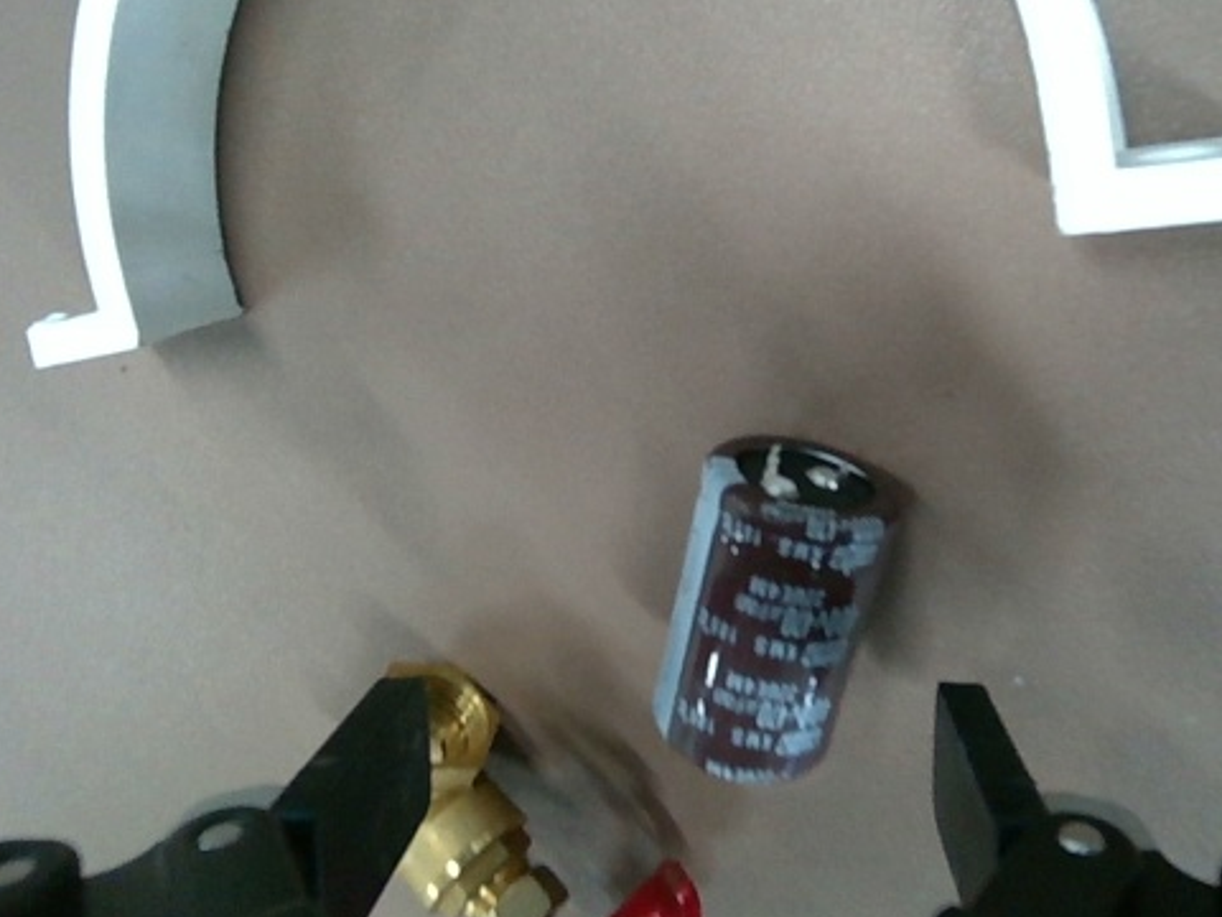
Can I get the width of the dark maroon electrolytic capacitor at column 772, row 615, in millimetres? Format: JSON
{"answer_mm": 28}
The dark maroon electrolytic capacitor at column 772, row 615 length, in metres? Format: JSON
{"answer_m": 0.053}
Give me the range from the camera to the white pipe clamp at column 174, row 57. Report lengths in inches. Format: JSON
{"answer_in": 6.3}
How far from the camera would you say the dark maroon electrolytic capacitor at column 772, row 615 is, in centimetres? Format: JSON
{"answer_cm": 14.2}
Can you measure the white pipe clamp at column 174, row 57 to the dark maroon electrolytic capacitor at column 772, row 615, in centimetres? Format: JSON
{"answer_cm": 13.2}
